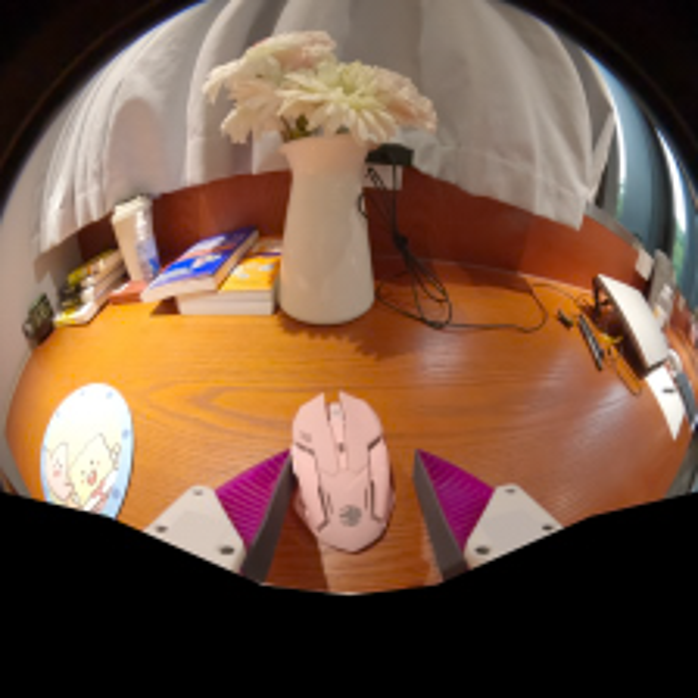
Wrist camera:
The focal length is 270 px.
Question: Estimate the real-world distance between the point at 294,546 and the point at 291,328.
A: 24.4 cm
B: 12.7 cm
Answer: A

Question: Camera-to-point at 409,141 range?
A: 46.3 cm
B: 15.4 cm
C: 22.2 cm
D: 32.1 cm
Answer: D

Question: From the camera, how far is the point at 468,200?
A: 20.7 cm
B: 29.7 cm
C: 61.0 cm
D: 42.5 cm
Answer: D

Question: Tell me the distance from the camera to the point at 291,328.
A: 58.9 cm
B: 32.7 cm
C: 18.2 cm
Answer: B

